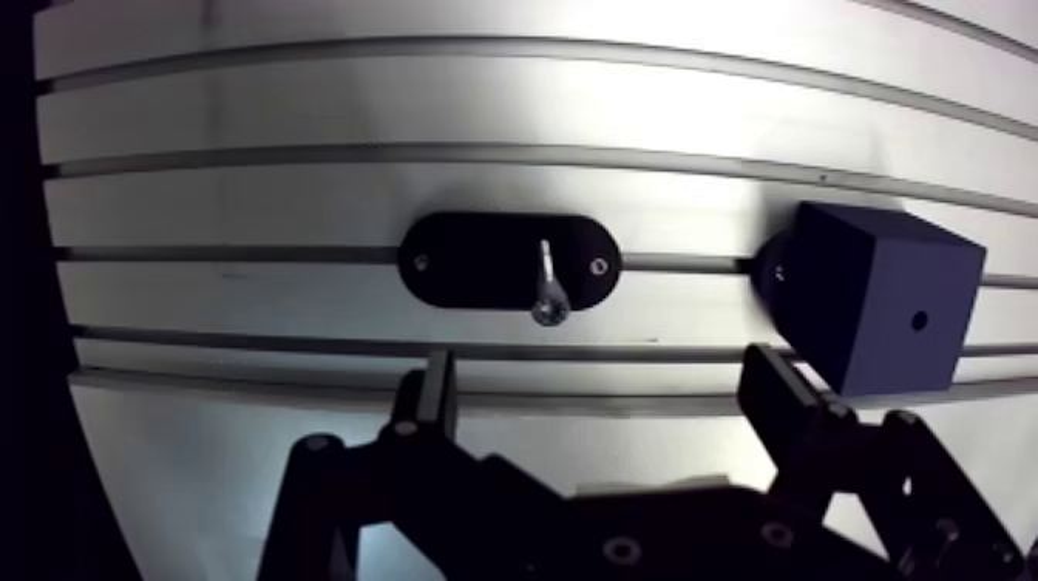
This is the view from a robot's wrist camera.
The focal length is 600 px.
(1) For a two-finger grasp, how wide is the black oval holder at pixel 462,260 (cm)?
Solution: Looks like 4.4 cm.
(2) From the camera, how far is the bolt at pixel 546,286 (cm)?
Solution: The depth is 23.9 cm.
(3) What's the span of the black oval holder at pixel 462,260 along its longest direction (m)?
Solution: Around 0.104 m long.
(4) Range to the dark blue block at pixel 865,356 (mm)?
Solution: Approximately 224 mm.
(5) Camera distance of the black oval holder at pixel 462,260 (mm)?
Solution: I'd say 265 mm.
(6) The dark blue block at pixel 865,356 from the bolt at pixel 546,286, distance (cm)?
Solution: Around 14.7 cm.
